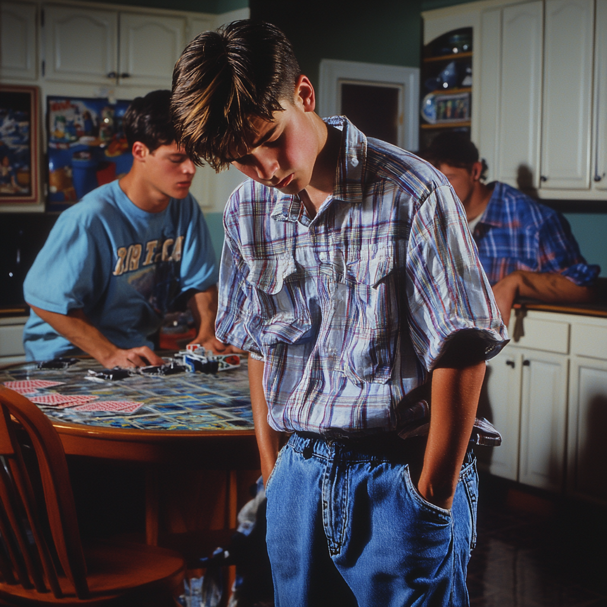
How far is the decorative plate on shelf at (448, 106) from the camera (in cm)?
460.5
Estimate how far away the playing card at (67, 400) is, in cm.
195.1
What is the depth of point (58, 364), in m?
2.412
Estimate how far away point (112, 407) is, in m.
1.889
